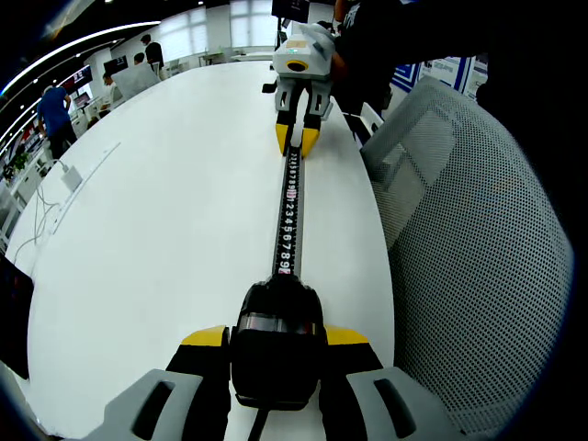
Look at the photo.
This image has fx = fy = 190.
please estimate depth for the case at [276, 343]
A. 7.7 centimeters
B. 0.9 centimeters
C. 3.8 centimeters
D. 1.8 centimeters

A. 7.7 centimeters

checking depth order, the point at [356, 178] or the blade at [289, 207] nearer the camera?
A. the blade at [289, 207]
B. the point at [356, 178]

A. the blade at [289, 207]

Determine whether the point at [381, 234] or the point at [435, 322] is closer to the camera.
A. the point at [381, 234]
B. the point at [435, 322]

B. the point at [435, 322]

The point at [217, 161] — depth?
A. 27.4 centimeters
B. 41.2 centimeters
C. 62.0 centimeters
D. 93.2 centimeters

A. 27.4 centimeters

